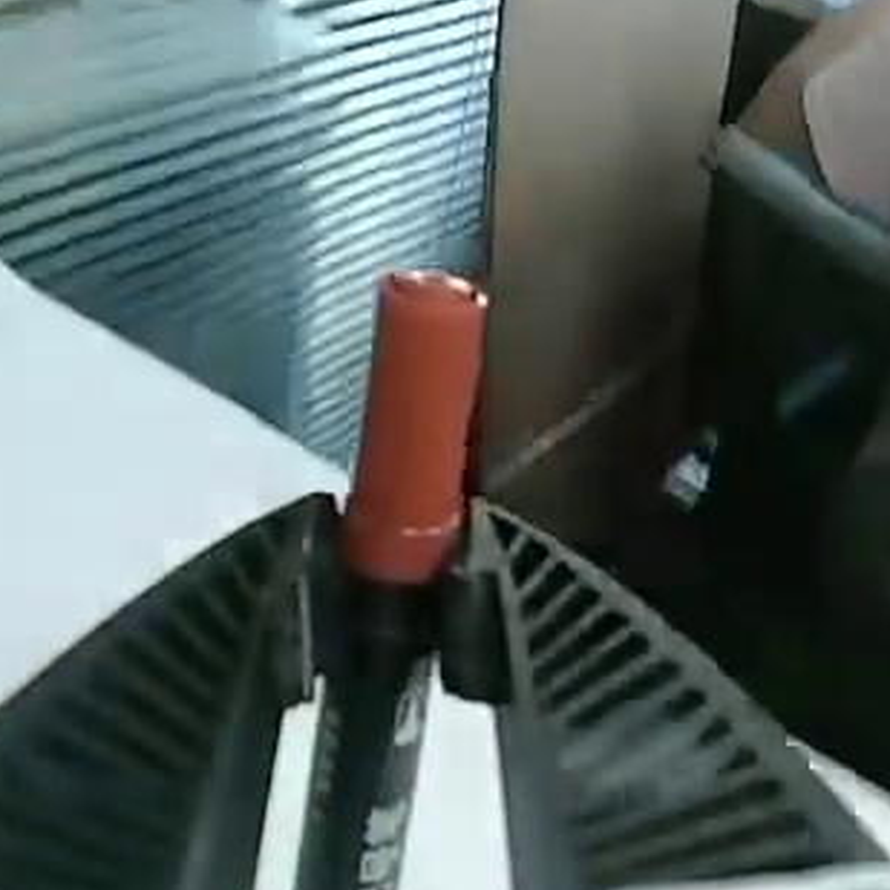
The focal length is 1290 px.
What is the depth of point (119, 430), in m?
0.646
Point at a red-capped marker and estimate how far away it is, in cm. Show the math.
Pixel: (419, 387)
Edges: (363, 420), (471, 436)
Span in pixels = sqrt((471 - 363)**2 + (436 - 420)**2) = 109 px
True span ~ 1.1 cm
Distance = focal length * true span / span in pixels = 1290 * 1.1 / 109 = 13.0 cm
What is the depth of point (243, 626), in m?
0.109
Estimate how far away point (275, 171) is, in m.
1.004
